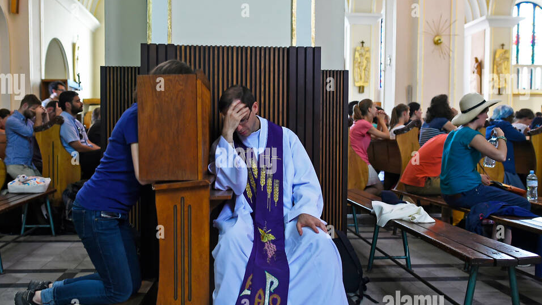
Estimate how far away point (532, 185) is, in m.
4.801
